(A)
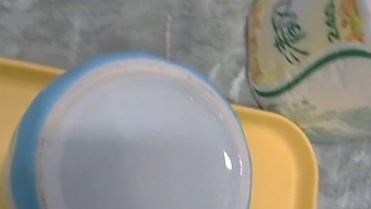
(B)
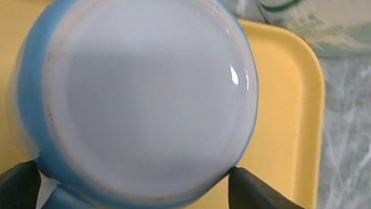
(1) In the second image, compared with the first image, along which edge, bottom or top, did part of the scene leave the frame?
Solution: top
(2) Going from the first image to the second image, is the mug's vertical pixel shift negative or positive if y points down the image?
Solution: negative
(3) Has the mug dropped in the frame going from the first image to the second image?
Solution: no
